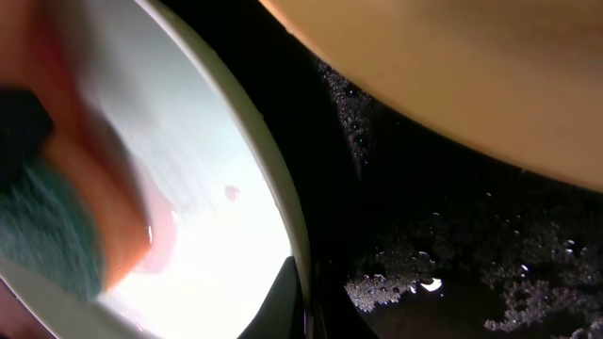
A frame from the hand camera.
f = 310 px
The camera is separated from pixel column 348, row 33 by 0.062 m.
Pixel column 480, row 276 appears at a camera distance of 0.078 m.
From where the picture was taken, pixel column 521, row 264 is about 0.073 m away.
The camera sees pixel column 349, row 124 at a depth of 0.078 m.
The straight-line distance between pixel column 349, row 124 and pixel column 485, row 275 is 0.052 m.
